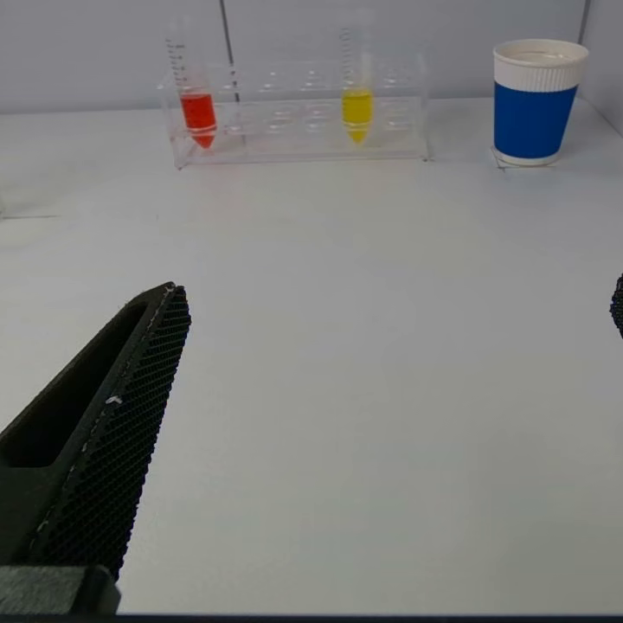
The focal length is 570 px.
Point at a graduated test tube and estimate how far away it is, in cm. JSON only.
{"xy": [197, 113], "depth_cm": 50.7}
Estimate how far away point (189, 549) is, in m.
0.23
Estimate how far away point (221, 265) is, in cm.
39.5
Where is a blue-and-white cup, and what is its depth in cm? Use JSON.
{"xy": [539, 63], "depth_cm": 44.3}
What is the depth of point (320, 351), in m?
0.32
